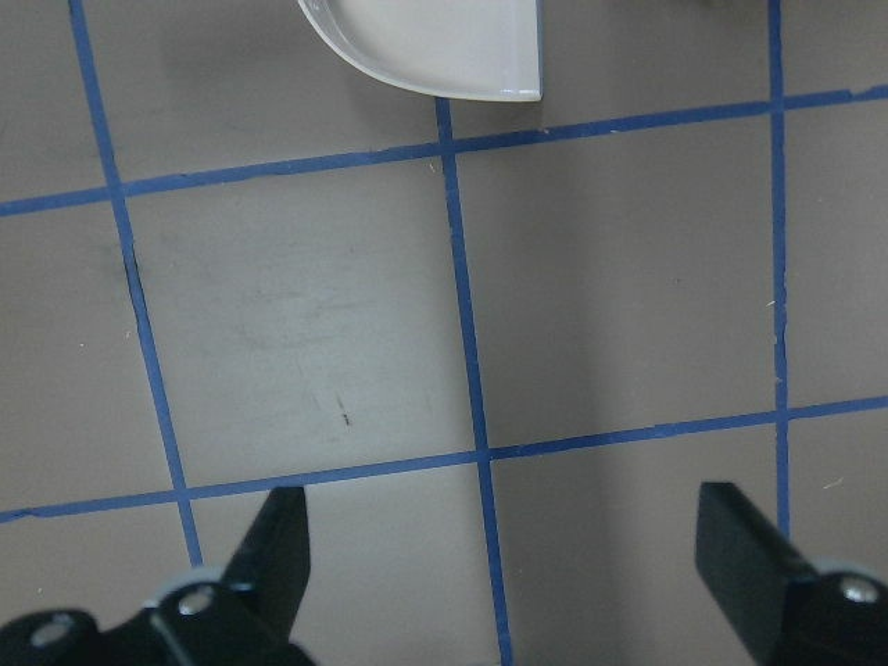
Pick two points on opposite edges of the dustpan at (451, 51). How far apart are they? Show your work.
Real span ≈ 14.4 cm
Endpoints: (333, 51), (541, 51)
Apparent span = 541 - 333 = 208 px
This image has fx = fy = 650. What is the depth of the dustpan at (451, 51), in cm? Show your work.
Distance = focal length * real span / apparent span = 650 * 14.4 / 208 = 45.0 cm
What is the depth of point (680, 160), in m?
0.468
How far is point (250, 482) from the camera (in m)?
0.512
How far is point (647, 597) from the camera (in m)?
0.546
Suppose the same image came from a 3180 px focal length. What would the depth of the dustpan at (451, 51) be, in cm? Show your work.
Distance = focal length * real span / apparent span = 3180 * 14.4 / 208 = 220.2 cm
